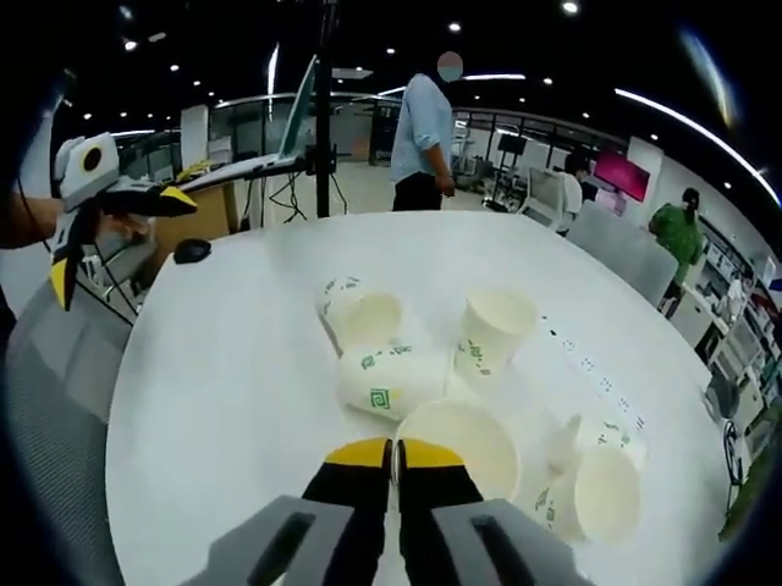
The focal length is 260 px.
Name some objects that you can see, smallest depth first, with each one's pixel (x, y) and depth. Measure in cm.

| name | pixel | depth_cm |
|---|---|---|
| black computer mouse | [193, 249] | 39.0 |
| laptop | [274, 164] | 41.9 |
| gray office chair | [544, 203] | 165.4 |

